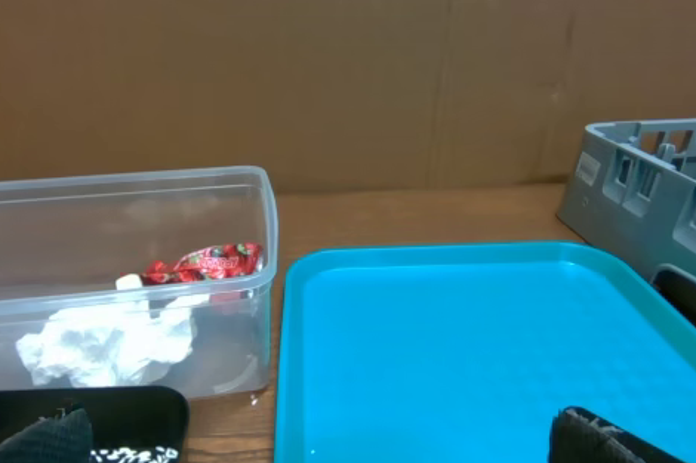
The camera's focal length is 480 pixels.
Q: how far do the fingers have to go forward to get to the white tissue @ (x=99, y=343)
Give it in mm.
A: 157 millimetres
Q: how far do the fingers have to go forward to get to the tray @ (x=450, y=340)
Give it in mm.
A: 229 millimetres
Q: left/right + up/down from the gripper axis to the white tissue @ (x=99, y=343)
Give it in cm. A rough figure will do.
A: Left 13 centimetres, then down 10 centimetres
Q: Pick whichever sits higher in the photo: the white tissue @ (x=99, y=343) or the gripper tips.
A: The white tissue @ (x=99, y=343)
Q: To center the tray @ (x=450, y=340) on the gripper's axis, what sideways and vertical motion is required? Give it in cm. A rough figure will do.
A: Right 10 centimetres, then down 15 centimetres
